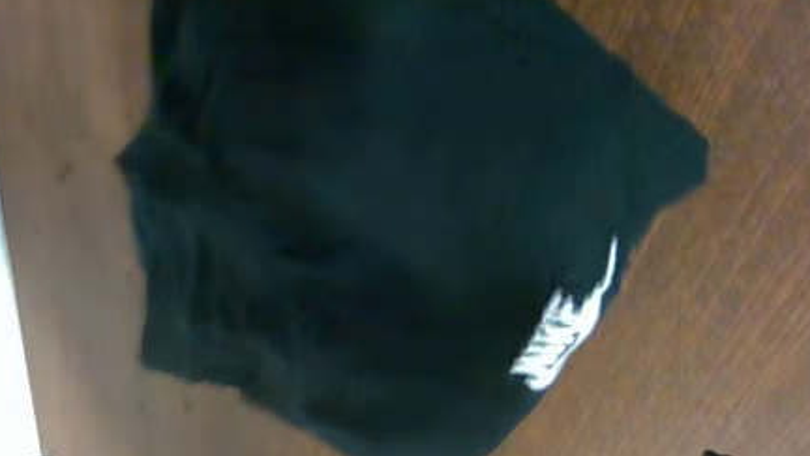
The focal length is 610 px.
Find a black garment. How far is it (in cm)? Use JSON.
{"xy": [405, 162], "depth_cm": 14.5}
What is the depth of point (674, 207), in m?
0.146
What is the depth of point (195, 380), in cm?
22.4
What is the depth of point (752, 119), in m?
0.131
